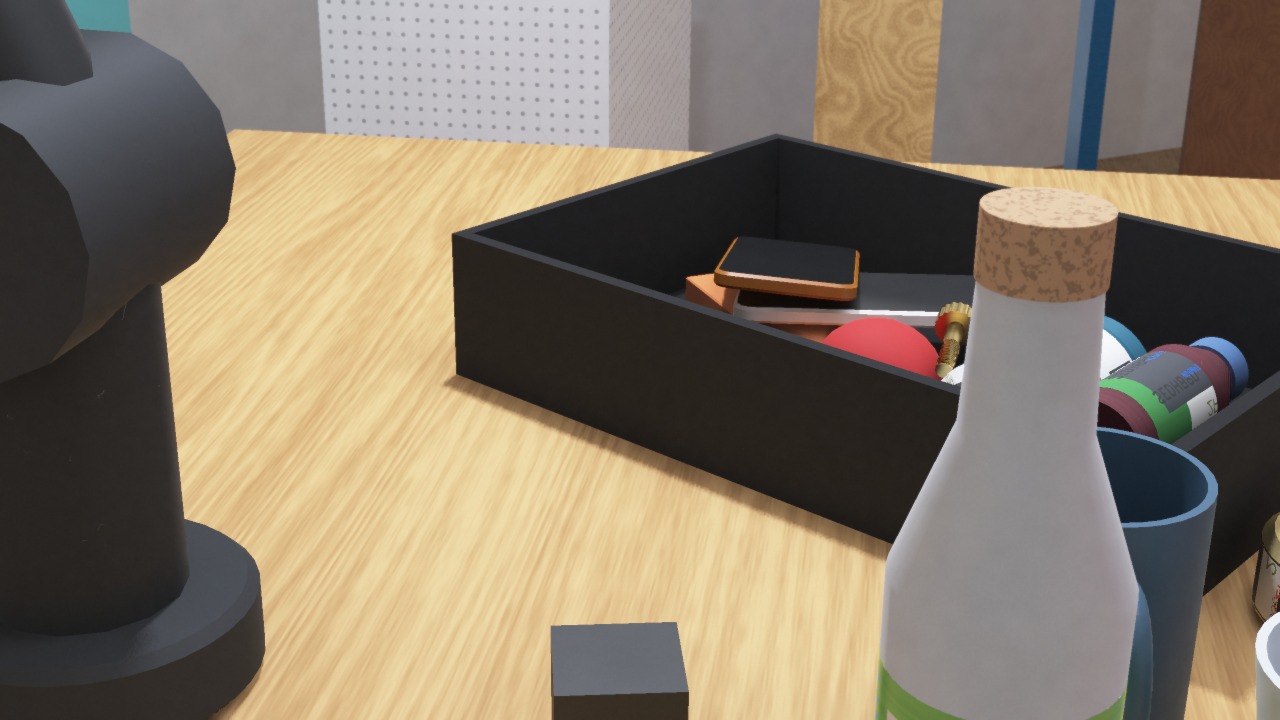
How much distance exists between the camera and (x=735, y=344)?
2.474 ft

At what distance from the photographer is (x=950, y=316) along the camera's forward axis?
784mm

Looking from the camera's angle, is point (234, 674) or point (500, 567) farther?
point (500, 567)

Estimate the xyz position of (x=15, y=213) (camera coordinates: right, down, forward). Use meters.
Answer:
(-0.183, -0.043, 0.512)

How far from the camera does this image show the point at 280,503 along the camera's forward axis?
2.478ft

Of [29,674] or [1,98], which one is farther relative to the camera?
[29,674]

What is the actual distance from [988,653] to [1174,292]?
0.54m

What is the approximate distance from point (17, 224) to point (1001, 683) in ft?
1.02

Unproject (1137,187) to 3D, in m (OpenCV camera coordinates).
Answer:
(0.342, -0.119, 1.205)

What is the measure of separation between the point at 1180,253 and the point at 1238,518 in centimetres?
22.0

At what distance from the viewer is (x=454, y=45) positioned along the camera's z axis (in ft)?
6.39

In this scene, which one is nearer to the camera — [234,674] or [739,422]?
[234,674]

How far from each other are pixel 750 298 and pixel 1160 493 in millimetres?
322

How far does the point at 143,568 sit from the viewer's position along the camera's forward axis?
59.2 centimetres

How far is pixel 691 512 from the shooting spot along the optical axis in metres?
0.75

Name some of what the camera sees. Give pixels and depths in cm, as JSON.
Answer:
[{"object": "bottle", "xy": [1018, 494], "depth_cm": 39.4}, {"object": "phone", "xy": [789, 268], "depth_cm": 88.4}]

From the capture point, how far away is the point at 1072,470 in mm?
395

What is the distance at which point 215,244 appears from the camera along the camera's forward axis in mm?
1074
